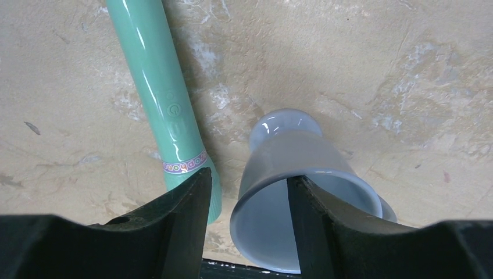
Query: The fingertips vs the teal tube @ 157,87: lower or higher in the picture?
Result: In the picture, the fingertips appear lower than the teal tube @ 157,87.
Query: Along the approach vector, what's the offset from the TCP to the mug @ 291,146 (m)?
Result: I'd say 0.027m.
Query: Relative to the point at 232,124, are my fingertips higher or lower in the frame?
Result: The fingertips are lower in the frame.
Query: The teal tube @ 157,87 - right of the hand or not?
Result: no
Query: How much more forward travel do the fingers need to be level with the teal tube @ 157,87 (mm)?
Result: I'd say 58mm.
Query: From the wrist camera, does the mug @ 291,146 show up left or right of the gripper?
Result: Going by the photo, right.
